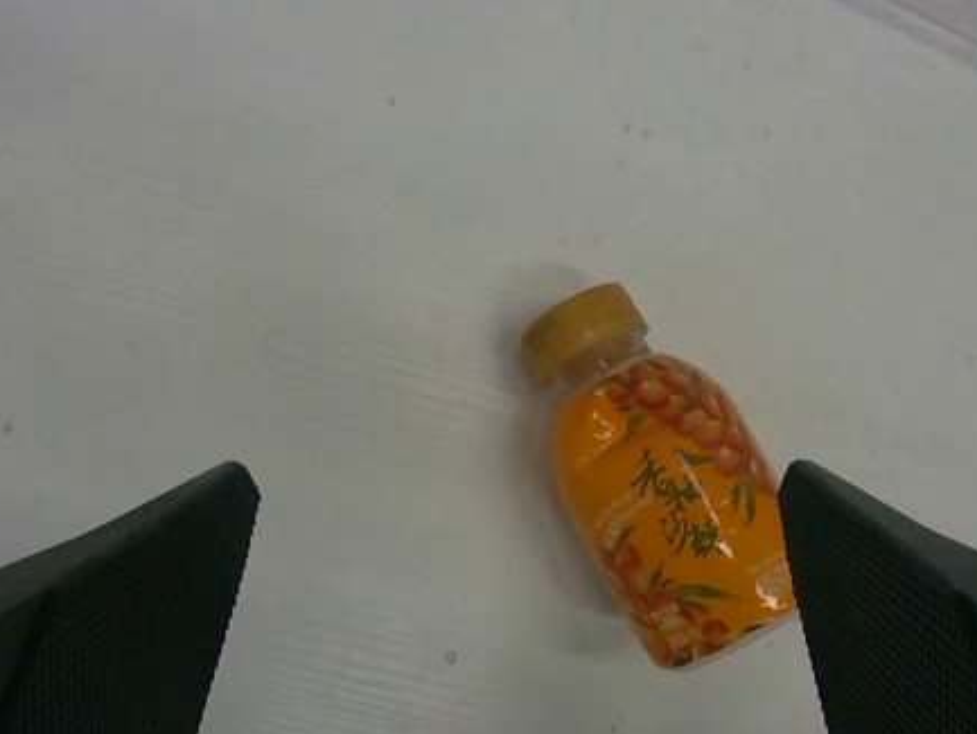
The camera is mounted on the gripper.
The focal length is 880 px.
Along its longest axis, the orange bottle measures 114 millimetres.
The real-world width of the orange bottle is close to 61 millimetres.
